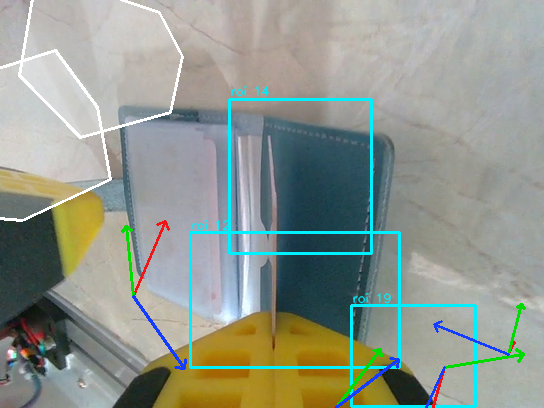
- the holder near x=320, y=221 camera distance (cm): 11.6
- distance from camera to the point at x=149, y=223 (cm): 17.6
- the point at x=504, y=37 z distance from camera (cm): 8.8
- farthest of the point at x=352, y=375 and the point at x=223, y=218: point at x=223, y=218
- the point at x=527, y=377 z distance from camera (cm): 10.6
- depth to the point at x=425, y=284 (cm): 11.6
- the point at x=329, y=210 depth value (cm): 11.3
